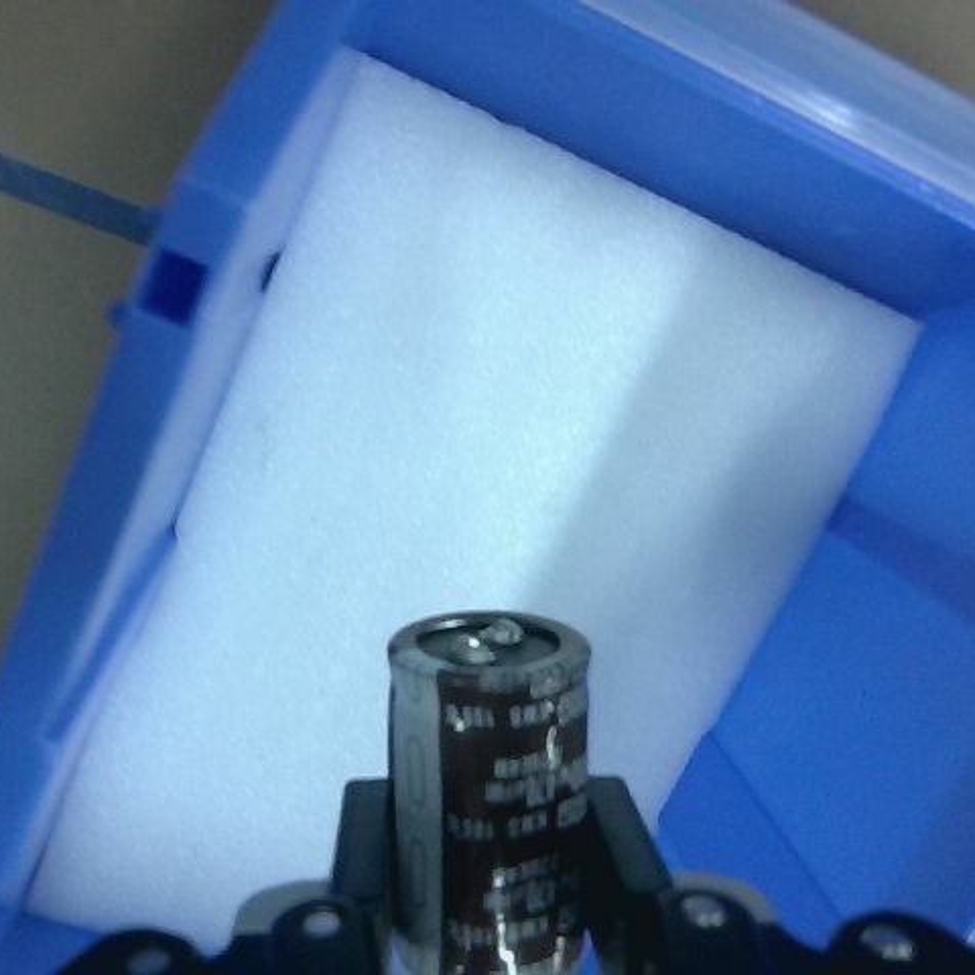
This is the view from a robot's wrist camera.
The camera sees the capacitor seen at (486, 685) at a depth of 5.1 inches.
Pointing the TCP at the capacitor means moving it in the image up.
